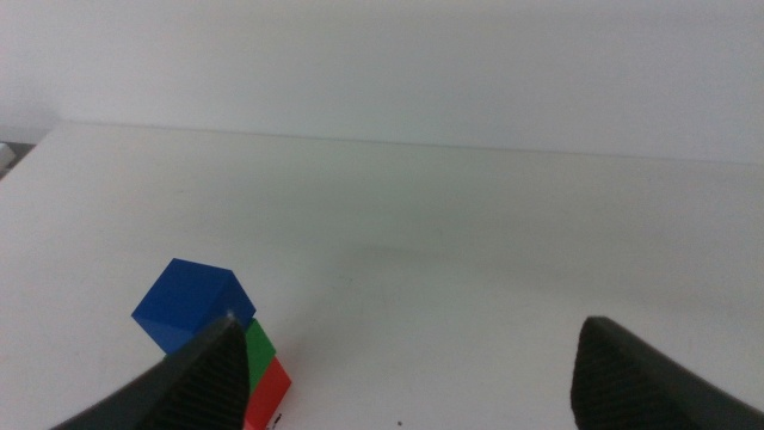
Q1. What is the remaining forward travel for the fingers to reach the blue cube located at (195, 294)? Answer in metres.
A1. 0.209 m.

Q2. How far apart sideways are the gripper tips and the blue cube located at (195, 294), and in what direction? Answer in metres.
A2. Left: 0.128 m.

